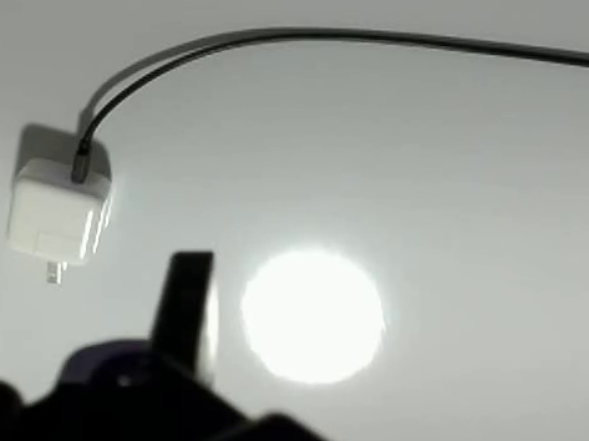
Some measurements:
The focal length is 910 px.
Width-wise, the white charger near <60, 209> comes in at 1.8 inches.
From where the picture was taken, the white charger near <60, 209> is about 18.0 inches away.
